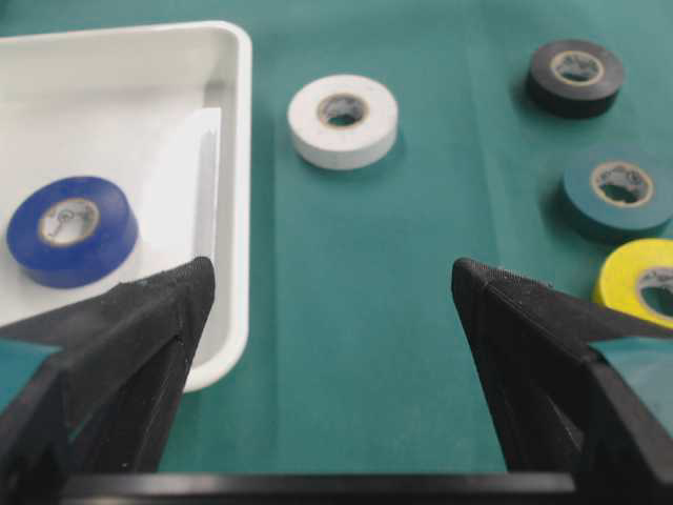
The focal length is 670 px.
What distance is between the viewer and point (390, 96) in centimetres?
47.5

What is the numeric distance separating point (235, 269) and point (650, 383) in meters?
0.29

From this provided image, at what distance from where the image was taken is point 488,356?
5.54 inches

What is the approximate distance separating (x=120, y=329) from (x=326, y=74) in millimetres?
435

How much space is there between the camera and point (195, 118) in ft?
1.63

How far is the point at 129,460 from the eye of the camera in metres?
0.12

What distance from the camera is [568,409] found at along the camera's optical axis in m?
0.10

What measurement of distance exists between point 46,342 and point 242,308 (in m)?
0.25

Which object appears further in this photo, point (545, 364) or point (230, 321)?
point (230, 321)

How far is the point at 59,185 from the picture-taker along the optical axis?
43.2 centimetres

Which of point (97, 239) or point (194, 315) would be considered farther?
point (97, 239)

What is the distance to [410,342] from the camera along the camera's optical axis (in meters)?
0.38

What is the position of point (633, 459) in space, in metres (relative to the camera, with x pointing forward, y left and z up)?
(0.087, -0.040, -0.028)

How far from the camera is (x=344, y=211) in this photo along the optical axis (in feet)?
1.44

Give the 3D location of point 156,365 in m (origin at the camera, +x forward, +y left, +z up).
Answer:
(0.140, 0.036, -0.025)

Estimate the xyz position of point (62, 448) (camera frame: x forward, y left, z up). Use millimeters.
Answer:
(95, 37, -29)

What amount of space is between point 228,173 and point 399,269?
0.13m

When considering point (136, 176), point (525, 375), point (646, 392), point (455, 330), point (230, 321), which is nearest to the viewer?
point (646, 392)

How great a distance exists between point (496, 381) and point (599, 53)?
16.89 inches

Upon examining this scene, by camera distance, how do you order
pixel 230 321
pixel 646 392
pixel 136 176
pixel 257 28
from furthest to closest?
pixel 257 28, pixel 136 176, pixel 230 321, pixel 646 392

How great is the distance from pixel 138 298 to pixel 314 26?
0.47 meters

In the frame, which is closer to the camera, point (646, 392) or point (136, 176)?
point (646, 392)

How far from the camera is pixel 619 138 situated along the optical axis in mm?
466
